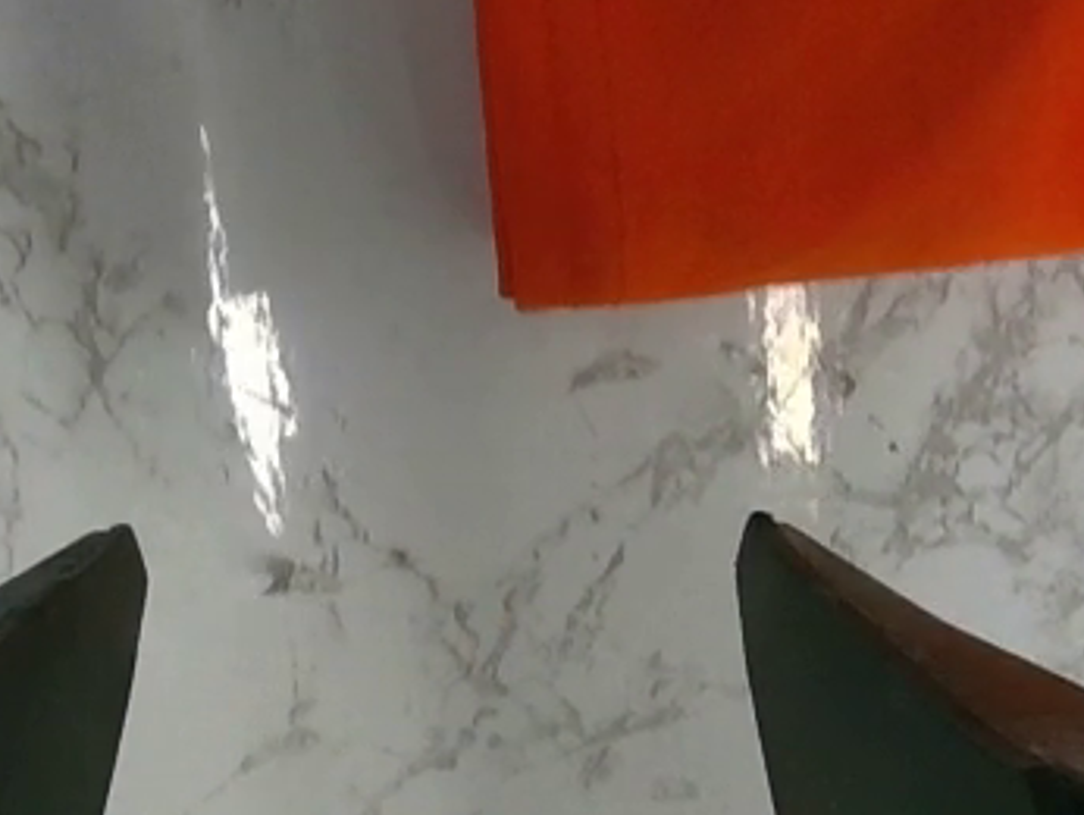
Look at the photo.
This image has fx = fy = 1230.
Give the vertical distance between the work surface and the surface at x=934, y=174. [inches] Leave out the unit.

1.1

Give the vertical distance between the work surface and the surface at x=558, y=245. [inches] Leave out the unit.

1.1

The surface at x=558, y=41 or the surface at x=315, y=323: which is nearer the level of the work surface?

surface at x=315, y=323

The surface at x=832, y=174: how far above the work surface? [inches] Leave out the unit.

1.1

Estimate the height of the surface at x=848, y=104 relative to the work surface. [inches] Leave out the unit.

1.1

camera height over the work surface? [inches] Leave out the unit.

6.9

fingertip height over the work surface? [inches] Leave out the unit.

2.0

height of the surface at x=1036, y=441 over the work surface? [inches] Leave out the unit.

0.0

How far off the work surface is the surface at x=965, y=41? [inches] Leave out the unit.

1.2

